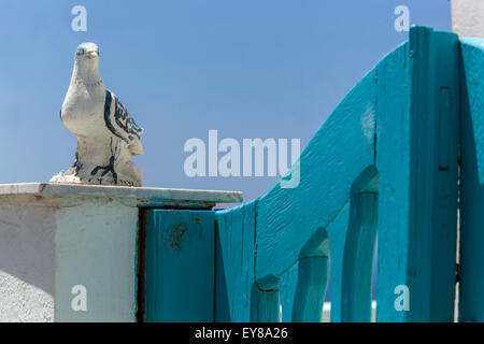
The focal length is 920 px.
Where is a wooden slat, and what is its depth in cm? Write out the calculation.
Position in the image: (420, 177)
Opposite edges: (413, 319), (422, 27)
Size in the image = sqrt((422 - 413)^2 + (319 - 27)^2) = 292 px
True size ≈ 52.0 cm
Distance = focal length * true size / size in the image = 920 * 52.0 / 292 = 163.8 cm
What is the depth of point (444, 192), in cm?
162.7
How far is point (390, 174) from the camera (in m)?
1.685
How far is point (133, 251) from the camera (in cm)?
222.0
